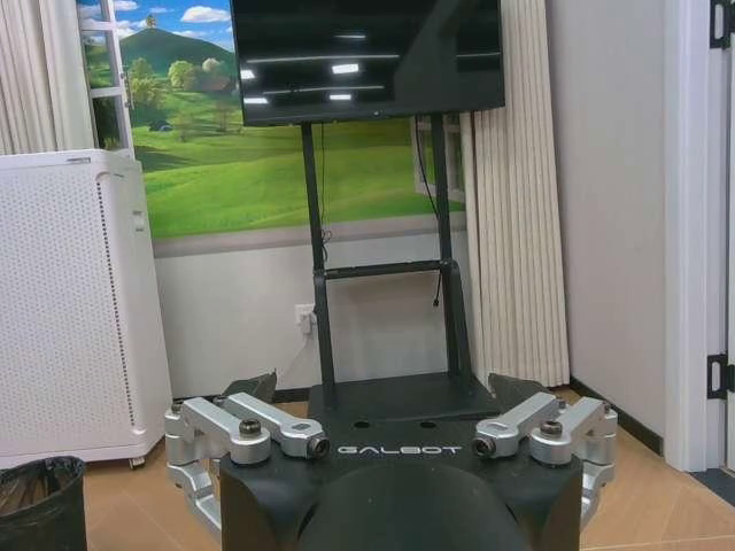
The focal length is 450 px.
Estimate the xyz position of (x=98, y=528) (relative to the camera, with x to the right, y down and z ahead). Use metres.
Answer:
(-0.729, 0.692, 1.232)

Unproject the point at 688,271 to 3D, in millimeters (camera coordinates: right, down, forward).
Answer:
(874, -20, 1190)

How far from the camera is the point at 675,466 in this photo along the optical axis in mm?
1279

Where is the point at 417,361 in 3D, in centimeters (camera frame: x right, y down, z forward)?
(24.9, 36.8, 201.1)

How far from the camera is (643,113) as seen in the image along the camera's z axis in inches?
51.09

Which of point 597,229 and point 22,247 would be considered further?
point 597,229

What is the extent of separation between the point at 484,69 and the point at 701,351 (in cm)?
116.1

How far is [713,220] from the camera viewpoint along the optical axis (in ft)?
3.827

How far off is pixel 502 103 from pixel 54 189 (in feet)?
5.083

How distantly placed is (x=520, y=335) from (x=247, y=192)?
129.1cm

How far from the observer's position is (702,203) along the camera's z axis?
116.3 cm

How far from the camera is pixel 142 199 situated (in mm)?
1650

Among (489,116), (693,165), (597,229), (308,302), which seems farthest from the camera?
(308,302)

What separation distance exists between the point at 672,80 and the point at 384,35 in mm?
926

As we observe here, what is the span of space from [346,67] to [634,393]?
1497mm

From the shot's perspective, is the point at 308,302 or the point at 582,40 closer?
the point at 582,40

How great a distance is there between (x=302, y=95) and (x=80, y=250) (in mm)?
908

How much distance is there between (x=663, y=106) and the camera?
3.989ft

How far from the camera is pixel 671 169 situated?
1.194 metres

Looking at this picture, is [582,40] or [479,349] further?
[479,349]

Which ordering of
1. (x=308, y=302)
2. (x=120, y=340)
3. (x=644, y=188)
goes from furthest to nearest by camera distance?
1. (x=308, y=302)
2. (x=120, y=340)
3. (x=644, y=188)

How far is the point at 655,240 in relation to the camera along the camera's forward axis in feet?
4.269

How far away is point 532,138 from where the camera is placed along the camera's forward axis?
1.745m
